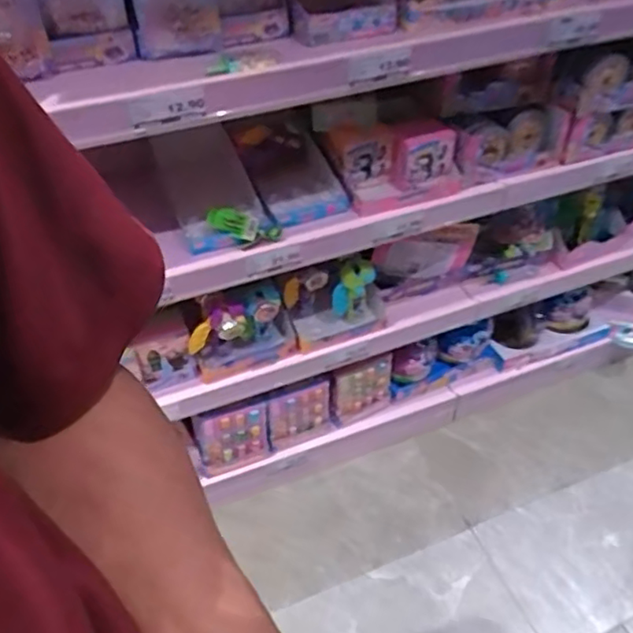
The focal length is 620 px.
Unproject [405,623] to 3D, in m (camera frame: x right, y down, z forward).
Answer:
(0.173, 0.600, 1.211)

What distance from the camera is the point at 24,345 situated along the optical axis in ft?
0.886

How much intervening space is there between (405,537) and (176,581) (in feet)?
3.656

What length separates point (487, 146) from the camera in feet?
3.575

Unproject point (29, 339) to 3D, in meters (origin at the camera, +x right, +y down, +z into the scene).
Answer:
(-0.126, 0.010, 0.272)

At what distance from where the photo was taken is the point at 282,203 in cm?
106.3

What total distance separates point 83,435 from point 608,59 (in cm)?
106.6

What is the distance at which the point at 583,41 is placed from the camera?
0.990 meters

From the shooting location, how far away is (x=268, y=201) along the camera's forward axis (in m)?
1.075

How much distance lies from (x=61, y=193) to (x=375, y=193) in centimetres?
88.3

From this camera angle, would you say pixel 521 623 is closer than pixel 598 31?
No

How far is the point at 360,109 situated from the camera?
1.083 m

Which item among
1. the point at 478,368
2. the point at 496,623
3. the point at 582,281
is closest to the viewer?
the point at 496,623

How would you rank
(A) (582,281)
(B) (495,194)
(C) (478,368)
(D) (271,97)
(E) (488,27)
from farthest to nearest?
1. (C) (478,368)
2. (A) (582,281)
3. (B) (495,194)
4. (E) (488,27)
5. (D) (271,97)

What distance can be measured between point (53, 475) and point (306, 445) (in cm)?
112.2

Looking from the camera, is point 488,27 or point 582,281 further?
point 582,281

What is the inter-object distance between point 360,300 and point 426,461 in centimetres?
49.2

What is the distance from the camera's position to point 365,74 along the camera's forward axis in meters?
0.850

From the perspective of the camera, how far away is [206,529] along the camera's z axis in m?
0.313

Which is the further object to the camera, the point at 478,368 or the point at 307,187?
the point at 478,368

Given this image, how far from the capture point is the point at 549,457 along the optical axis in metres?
1.549

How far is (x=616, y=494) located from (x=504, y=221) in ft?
2.193

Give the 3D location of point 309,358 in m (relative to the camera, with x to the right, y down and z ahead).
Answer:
(-0.013, 0.081, 1.198)
